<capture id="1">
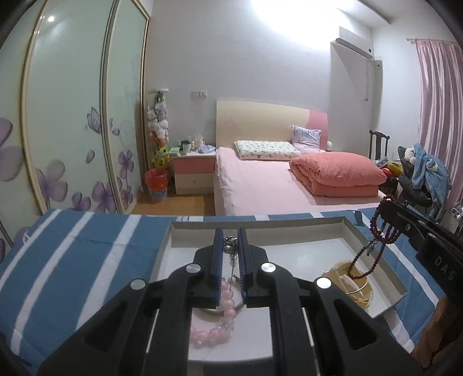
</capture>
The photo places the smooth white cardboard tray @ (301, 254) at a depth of 0.8 ft.
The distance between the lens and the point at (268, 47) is 5.4 ft.
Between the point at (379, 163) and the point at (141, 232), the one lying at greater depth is the point at (379, 163).
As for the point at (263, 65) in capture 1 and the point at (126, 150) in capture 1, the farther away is the point at (263, 65) in capture 1.
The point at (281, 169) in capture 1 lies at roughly 5.0 ft from the camera.
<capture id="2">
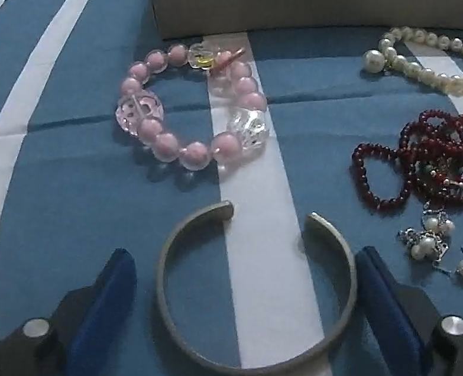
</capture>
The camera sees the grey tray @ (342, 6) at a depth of 0.7 ft.
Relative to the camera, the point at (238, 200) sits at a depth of 0.5 ft.
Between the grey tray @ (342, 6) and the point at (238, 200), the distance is 0.5 ft.
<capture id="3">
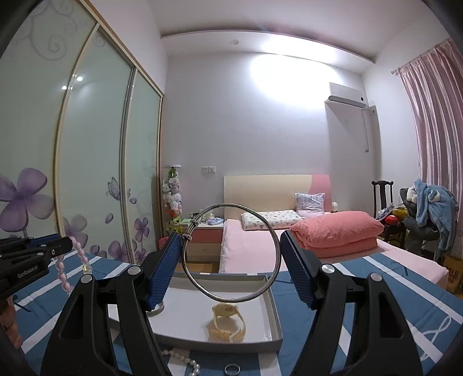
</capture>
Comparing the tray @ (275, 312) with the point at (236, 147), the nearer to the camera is the tray @ (275, 312).
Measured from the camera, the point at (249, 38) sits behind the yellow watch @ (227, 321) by 5.3 ft.
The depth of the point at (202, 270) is 5.8 ft.
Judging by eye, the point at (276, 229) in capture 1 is 0.9 ft from the camera.
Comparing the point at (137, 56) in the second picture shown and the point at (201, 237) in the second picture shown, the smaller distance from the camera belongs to the point at (201, 237) in the second picture shown.
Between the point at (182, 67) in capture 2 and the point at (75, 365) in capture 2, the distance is 0.6 ft.
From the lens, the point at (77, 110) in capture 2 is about 0.6 ft away.
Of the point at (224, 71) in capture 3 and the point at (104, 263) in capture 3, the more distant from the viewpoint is the point at (224, 71) in capture 3.
